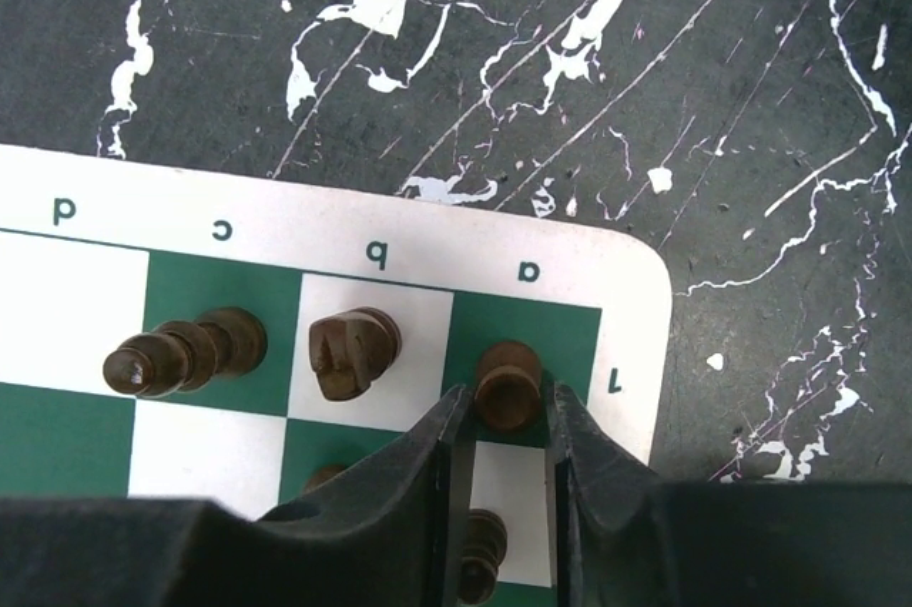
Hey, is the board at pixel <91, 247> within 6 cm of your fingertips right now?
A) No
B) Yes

A)

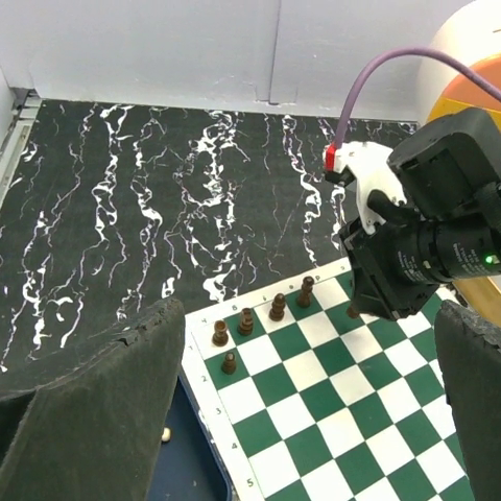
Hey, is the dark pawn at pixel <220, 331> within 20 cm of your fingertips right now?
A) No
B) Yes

A)

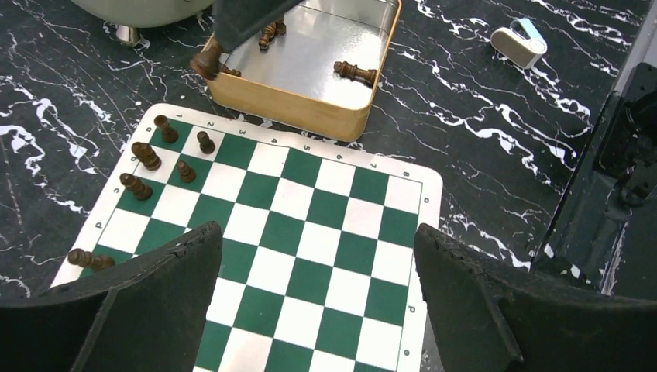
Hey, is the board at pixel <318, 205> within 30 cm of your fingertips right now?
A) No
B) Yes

B)

